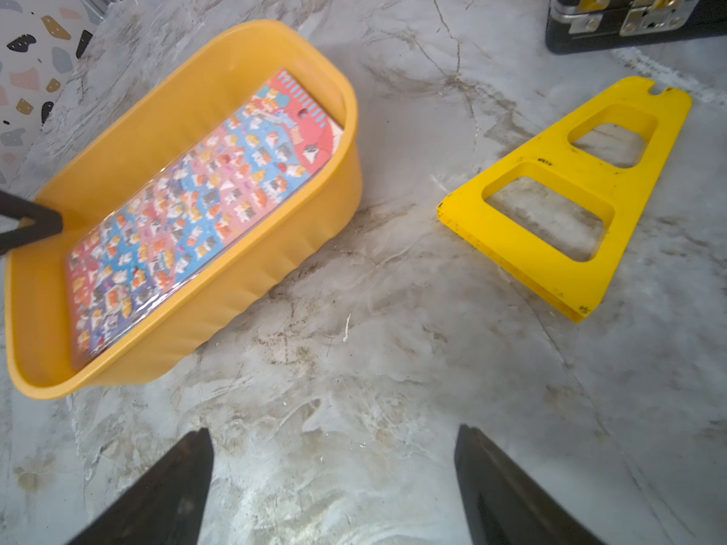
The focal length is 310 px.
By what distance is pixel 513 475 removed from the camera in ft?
0.248

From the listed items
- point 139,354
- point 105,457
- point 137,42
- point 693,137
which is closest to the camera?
point 139,354

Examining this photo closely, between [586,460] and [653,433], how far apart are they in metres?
0.031

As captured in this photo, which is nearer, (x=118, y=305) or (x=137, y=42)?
(x=118, y=305)

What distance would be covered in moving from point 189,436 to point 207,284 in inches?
3.54

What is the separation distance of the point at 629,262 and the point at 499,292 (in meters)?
0.064

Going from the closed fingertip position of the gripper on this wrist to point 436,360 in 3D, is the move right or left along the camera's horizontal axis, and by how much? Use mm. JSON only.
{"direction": "right", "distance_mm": 52}

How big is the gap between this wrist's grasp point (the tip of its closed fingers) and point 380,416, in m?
0.100

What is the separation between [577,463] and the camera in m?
0.159

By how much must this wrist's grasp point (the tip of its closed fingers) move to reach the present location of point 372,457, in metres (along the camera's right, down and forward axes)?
(0.013, 0.052, 0.088)

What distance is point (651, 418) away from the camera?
0.157 m

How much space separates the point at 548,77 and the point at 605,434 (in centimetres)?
20.8

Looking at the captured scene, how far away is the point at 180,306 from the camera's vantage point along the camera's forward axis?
0.157 m

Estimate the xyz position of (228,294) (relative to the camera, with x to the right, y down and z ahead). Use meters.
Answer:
(-0.082, 0.013, 0.178)

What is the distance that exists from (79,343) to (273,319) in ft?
0.453

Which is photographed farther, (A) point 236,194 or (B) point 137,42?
(B) point 137,42

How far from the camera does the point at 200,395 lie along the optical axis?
0.743ft

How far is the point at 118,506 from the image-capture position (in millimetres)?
60

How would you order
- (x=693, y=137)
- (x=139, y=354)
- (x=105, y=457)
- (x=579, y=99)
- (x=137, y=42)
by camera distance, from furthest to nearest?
(x=137, y=42), (x=105, y=457), (x=579, y=99), (x=693, y=137), (x=139, y=354)

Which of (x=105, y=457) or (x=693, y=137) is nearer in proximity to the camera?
(x=693, y=137)

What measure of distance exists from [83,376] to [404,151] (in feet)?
0.806

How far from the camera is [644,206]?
170mm

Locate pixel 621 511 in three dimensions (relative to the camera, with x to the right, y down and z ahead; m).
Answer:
(0.115, 0.100, 0.150)

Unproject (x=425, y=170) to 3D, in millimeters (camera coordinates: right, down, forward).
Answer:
(44, -70, 229)

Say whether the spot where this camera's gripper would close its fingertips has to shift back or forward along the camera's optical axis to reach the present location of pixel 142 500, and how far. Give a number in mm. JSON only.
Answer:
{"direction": "back", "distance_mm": 34}

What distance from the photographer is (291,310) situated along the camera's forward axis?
0.226 meters

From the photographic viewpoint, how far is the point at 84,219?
0.232m
